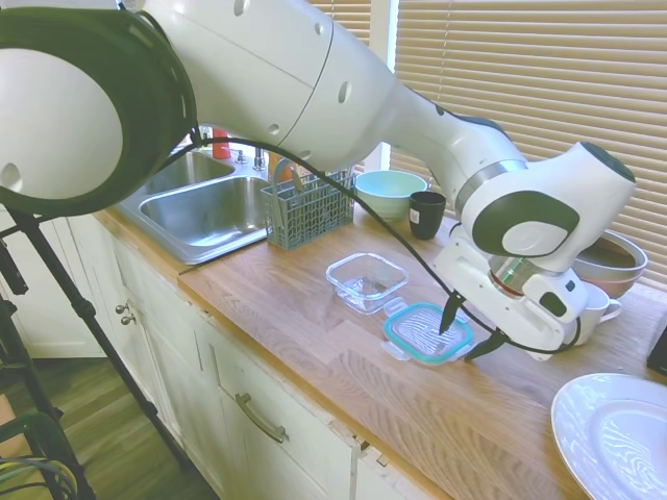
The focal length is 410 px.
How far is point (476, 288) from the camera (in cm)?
55.9
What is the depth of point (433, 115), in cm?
43.1
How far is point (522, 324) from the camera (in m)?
0.523
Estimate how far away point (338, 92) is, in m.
0.272
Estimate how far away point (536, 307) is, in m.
0.491
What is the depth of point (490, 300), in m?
0.548
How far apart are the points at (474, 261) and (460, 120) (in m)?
0.195
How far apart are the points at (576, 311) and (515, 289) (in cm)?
6.8
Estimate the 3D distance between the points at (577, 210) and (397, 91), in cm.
22.4
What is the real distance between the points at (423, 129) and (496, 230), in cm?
13.4
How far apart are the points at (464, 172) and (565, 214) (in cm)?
10.5
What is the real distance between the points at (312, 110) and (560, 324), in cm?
39.3
